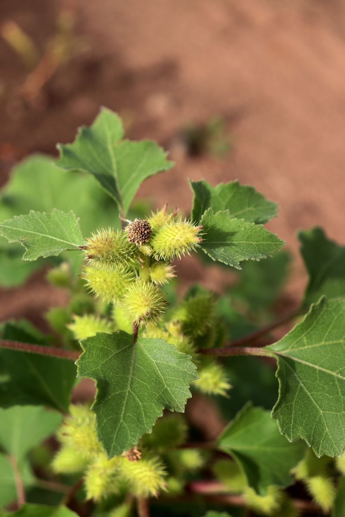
1. What's the depth to the green leaf at (133, 384) in inches? Format: JSON
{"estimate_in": 9.5}
2. What would you say the width of the spiny bur at (109, 248) is in inches? Format: JSON
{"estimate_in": 0.5}
3. With the gripper opened to 3in, will the green leaf at (133, 384) fit between the fingers? Format: JSON
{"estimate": true}
4. What's the physical length of the spiny bur at (109, 248) in inches? Format: JSON
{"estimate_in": 0.8}
